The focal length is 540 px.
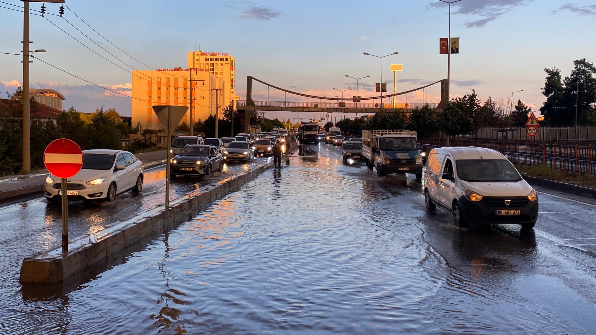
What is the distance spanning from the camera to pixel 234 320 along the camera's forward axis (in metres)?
5.48

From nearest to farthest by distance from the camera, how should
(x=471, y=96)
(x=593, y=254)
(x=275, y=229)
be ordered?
1. (x=593, y=254)
2. (x=275, y=229)
3. (x=471, y=96)

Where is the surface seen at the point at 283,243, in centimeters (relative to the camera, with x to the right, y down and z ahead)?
(-25, 131, 941)

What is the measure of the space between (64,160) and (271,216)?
5.52 meters

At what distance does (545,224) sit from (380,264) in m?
5.85

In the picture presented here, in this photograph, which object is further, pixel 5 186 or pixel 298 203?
pixel 5 186

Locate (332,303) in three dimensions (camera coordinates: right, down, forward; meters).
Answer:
(0.38, 1.50, 6.03)

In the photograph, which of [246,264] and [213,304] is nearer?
[213,304]

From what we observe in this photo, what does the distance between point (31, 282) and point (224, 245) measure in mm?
3231

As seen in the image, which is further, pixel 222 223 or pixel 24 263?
pixel 222 223

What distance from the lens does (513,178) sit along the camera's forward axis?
38.8 ft

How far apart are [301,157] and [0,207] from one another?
99.9 ft

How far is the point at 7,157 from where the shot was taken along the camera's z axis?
28.7 metres

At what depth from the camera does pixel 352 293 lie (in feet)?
21.0

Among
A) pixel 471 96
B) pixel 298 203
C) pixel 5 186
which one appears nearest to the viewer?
pixel 298 203

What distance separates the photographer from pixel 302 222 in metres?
11.7

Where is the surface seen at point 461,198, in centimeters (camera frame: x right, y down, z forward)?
(332, 64, 1098)

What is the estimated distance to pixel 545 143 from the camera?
2918 centimetres

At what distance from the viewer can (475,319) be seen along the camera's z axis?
5533 millimetres

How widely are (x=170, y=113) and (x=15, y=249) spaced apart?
4.48 meters

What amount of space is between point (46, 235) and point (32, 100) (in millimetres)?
35284

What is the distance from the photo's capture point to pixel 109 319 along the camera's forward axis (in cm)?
553

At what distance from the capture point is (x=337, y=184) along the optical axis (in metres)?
21.2
